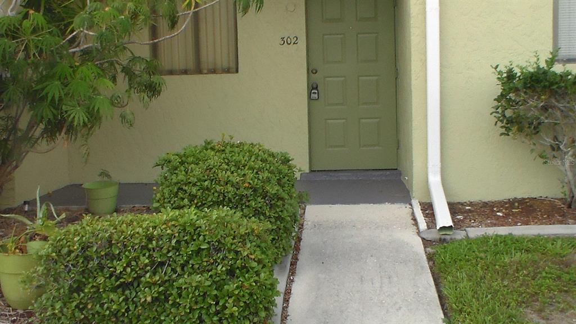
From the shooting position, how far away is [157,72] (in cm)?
704

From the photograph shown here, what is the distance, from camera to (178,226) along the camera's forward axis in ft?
13.3

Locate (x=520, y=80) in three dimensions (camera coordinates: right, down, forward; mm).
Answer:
(2193, -768, 6227)

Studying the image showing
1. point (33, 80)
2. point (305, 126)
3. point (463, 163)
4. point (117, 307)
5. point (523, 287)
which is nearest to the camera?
point (117, 307)

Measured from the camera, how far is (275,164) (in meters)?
5.41

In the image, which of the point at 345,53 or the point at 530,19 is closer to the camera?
the point at 530,19

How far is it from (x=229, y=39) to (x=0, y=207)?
3.38 m

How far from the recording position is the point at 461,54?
674cm

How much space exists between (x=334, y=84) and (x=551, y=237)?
3534mm

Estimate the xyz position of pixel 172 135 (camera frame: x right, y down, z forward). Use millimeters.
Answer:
(-1476, -343, 8453)

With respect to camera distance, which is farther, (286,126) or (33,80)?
(286,126)

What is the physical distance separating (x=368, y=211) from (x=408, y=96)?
1.35 meters

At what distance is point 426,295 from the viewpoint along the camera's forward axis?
195 inches

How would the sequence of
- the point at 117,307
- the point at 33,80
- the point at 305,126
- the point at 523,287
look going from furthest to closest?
the point at 305,126
the point at 33,80
the point at 523,287
the point at 117,307

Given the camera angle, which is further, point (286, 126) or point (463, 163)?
point (286, 126)

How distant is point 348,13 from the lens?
8.31m

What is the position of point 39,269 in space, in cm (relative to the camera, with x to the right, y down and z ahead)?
(-154, 67, 407)

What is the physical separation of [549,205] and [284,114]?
10.9ft

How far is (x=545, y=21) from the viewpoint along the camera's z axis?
6711mm

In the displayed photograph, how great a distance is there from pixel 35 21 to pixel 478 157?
445cm

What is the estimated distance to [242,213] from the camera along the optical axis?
16.5ft

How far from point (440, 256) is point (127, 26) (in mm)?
3238

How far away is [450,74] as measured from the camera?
676cm
